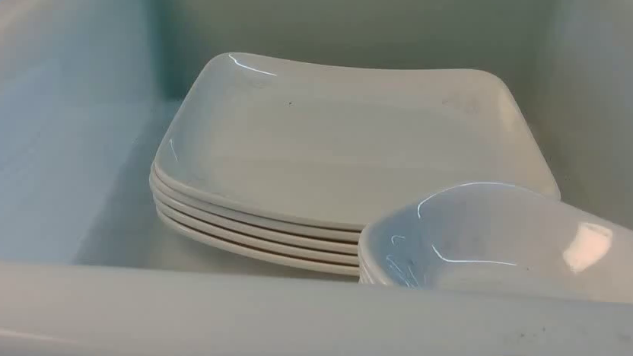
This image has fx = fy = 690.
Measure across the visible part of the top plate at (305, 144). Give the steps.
True size ≈ 22.6 cm
Edge pixels: (167, 132), (543, 158)
Size in pixels = √((543 - 167)² + (158 - 132)²) = 377 px
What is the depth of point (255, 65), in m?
0.54
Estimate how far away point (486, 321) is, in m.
0.15
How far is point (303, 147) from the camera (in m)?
0.46
